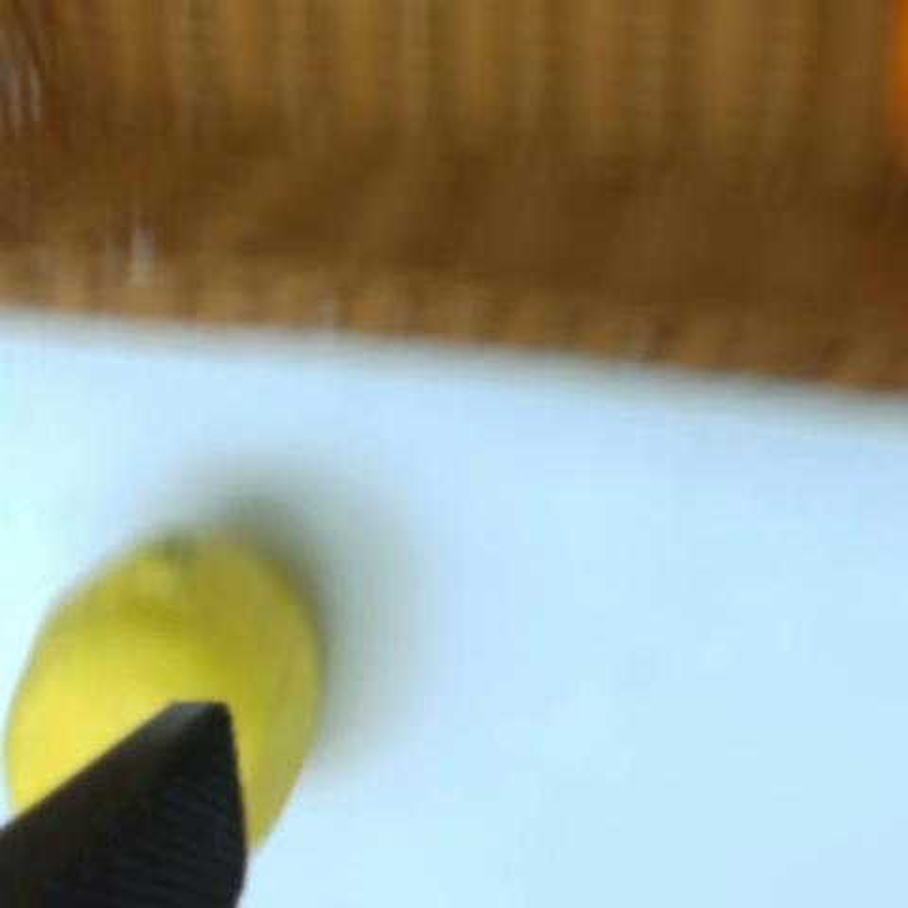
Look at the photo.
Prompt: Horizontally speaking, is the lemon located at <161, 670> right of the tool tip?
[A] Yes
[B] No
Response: [B]

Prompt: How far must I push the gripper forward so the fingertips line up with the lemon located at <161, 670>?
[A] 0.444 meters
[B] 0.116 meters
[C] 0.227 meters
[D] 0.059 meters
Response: [B]

